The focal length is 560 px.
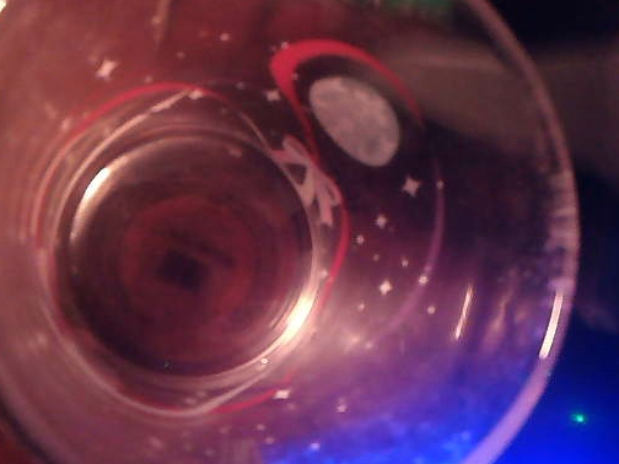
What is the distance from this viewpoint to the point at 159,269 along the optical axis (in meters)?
0.155

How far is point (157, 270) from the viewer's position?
0.155m

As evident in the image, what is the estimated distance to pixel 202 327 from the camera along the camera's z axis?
15.9 centimetres

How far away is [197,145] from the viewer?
16.1 cm

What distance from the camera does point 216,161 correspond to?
0.532 ft
